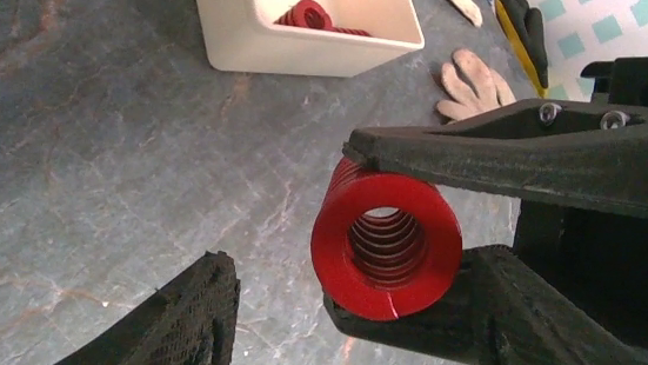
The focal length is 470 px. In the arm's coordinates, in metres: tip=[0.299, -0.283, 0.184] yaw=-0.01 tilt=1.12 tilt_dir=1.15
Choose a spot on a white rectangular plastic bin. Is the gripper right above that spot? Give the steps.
White rectangular plastic bin: at (267, 24)
Spot straight below the gripper: (379, 308)
Offset right in the picture ≈ 0.004 m
Offset up in the picture ≈ 0.161 m
Picture right, in the arm's axes = (cos(yaw), sin(yaw)) = (cos(-0.01), sin(-0.01)) = (1.000, -0.010)
Picture up, in the arm's axes = (-sin(yaw), cos(yaw)) = (0.010, 1.000)
Move = offset right × picture right + offset up × picture up = 0.004 × (1.000, -0.010) + 0.161 × (0.010, 1.000) = (0.006, 0.161) m
Goal = tip + move = (0.299, -0.283) + (0.006, 0.161) = (0.305, -0.122) m
Distance to move = √(0.006² + 0.161²) = 0.161 m
Lined up (within 0.02 m)? 0.161 ≥ 0.02, so no
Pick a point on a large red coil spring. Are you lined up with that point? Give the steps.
Large red coil spring: at (386, 247)
Spot straight below the gripper: (379, 308)
Offset right in the picture ≈ 0.005 m
Offset up in the picture ≈ 0.014 m
Picture right, in the arm's axes = (cos(yaw), sin(yaw)) = (cos(-0.01), sin(-0.01)) = (1.000, -0.010)
Picture up, in the arm's axes = (-sin(yaw), cos(yaw)) = (0.010, 1.000)
Move = offset right × picture right + offset up × picture up = 0.005 × (1.000, -0.010) + 0.014 × (0.010, 1.000) = (0.005, 0.014) m
Goal = tip + move = (0.299, -0.283) + (0.005, 0.014) = (0.304, -0.269) m
Distance to move = √(0.005² + 0.014²) = 0.015 m
Lined up (within 0.02 m)? 0.015 < 0.02, so yes
